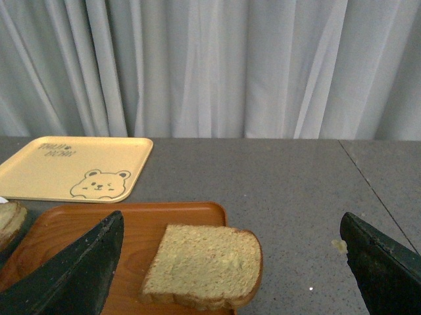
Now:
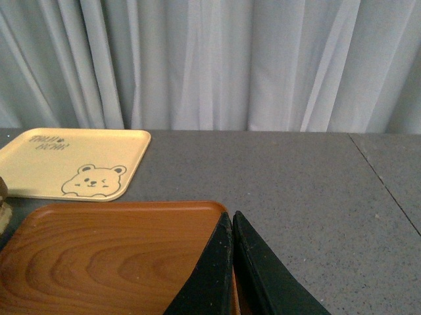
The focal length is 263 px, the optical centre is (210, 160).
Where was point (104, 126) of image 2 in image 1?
[109, 134]
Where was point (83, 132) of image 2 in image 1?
[89, 140]
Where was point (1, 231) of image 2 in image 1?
[17, 230]
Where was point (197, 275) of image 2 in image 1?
on the gripper
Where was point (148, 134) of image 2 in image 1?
[151, 141]
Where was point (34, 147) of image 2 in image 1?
[43, 154]
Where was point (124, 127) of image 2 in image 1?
[128, 135]
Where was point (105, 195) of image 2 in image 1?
[111, 198]
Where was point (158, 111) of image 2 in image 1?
[159, 120]
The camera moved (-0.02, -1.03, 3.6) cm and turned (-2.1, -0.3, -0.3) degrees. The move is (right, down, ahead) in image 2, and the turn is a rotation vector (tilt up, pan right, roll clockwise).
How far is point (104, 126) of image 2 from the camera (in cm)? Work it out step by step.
Same point in image 1: (109, 134)
Lens distortion: small
Without the rotation = (109, 134) rotated by (2.1, 0.3, 0.3) degrees = (110, 124)
Parallax in x = 110 − 104 = 6 px, too small to triangulate
Depth ≈ 64.8 cm
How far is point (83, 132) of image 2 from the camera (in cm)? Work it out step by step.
Same point in image 1: (89, 140)
Lens distortion: small
Without the rotation = (89, 140) rotated by (2.1, 0.3, 0.3) degrees = (90, 130)
Parallax in x = 90 − 83 = 7 px, too small to triangulate
Depth ≈ 62.1 cm
